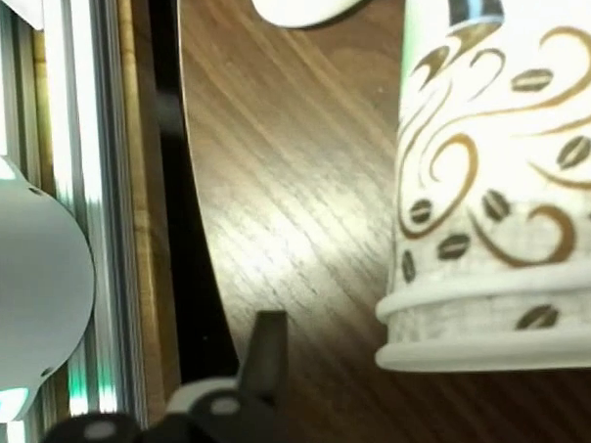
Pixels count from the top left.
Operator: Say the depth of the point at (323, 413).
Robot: 8.7 inches.
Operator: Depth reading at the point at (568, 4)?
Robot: 5.6 inches.
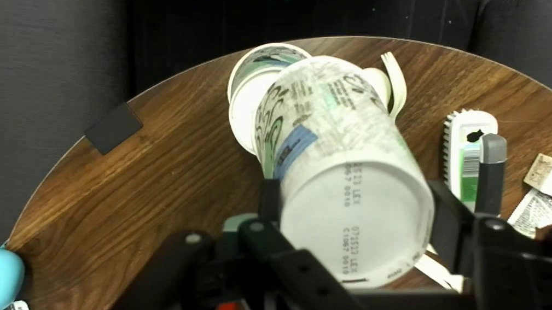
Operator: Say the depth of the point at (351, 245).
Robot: 6.0 inches.
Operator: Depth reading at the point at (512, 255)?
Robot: 4.0 inches.
